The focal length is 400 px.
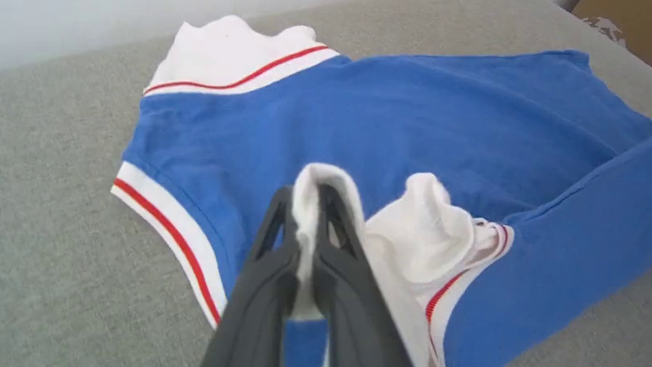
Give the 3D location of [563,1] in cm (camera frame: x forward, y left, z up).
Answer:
(101.0, -62.2, 47.6)

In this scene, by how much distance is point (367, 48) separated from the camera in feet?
1.242

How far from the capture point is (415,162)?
0.284 metres

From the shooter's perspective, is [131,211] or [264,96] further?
[264,96]

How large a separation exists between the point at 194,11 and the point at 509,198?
425 millimetres

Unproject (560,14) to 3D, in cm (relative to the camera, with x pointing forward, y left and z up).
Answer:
(49.6, -30.0, 21.6)

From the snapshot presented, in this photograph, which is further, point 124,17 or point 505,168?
point 124,17

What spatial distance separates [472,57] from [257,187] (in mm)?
259

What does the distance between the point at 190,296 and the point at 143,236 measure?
1.81 inches

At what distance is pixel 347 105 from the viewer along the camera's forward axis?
0.312 meters

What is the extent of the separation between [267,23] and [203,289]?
10.82 inches

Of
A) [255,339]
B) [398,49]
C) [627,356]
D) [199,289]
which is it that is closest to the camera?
[255,339]

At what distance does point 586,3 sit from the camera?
0.947 metres

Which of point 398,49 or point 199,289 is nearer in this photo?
point 199,289

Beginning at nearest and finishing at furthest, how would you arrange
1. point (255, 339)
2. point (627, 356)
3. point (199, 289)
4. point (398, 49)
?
point (255, 339) < point (199, 289) < point (627, 356) < point (398, 49)

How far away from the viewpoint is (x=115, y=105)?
296mm

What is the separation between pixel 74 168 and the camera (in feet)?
0.833

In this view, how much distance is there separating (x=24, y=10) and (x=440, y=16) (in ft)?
1.453

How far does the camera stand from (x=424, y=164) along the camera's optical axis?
0.285m

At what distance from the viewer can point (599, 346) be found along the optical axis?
0.257 metres

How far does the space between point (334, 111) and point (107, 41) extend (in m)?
0.328

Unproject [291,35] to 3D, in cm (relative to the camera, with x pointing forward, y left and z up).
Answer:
(35.2, 3.1, 13.3)

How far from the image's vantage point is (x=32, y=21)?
1.307 feet
